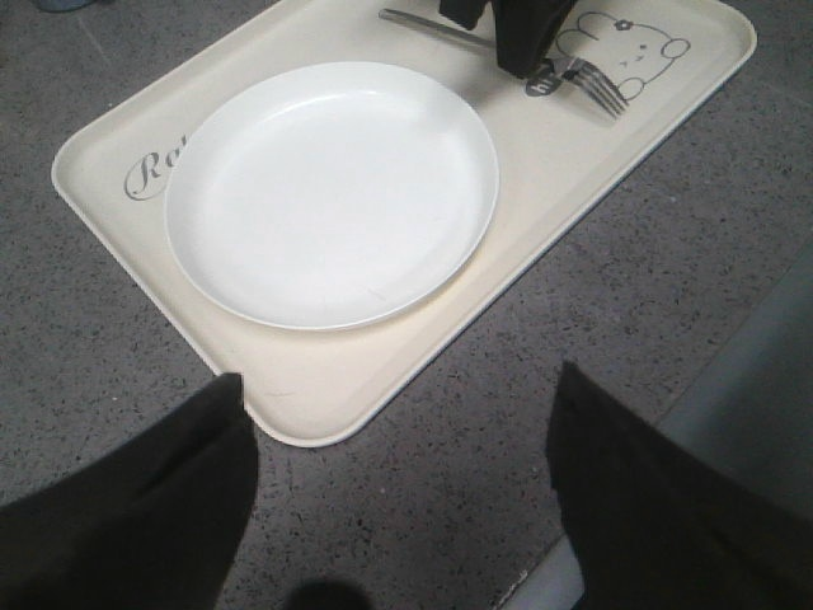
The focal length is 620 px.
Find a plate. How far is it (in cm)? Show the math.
Location: (332, 196)
Edges: (165, 195), (496, 195)
Span in the image = 496 − 165 = 331 px
Physical span ≈ 18.6 cm
Depth = focal length × physical span / span in the image = 620 × 18.6 / 331 = 34.8 cm
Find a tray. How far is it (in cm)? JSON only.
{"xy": [318, 386], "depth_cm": 30.4}
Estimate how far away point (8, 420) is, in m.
0.31
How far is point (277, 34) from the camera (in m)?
0.44
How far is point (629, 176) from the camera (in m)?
0.35
